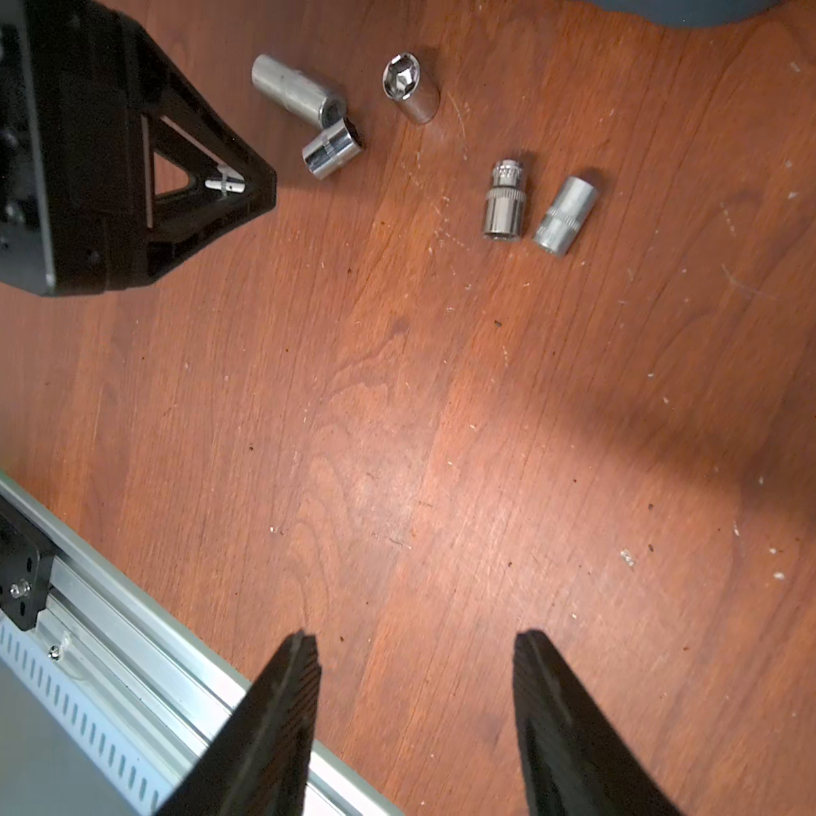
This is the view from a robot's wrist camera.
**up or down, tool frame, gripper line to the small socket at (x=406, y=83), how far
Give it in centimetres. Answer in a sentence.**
The gripper's vertical error to the small socket at (x=406, y=83), expressed in its own frame, is 11.3 cm up.

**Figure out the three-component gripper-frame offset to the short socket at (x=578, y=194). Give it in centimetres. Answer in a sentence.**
To bring the fingertips to the short socket at (x=578, y=194), the gripper must move 5.3 cm to the right, 7.7 cm up and 11.3 cm forward.

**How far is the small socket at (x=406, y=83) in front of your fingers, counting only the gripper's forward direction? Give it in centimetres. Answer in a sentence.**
Looking down the gripper's axis, the fingertips are behind the small socket at (x=406, y=83) by 15.2 cm.

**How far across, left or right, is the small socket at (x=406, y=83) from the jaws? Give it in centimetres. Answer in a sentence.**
The off-center distance of the small socket at (x=406, y=83) from the gripper centerline is 0.8 cm to the left.

